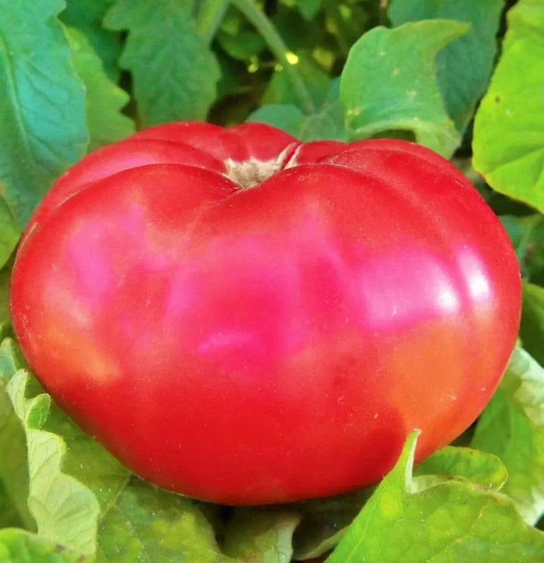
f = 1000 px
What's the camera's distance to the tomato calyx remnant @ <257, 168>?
Roughly 9.7 in.

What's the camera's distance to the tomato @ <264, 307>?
Roughly 8.0 in.

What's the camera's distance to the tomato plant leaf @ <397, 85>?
Roughly 11.4 in.

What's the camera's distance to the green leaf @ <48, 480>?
Roughly 7.9 in.

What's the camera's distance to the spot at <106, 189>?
Roughly 8.7 in.

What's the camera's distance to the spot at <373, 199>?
Roughly 8.4 in.

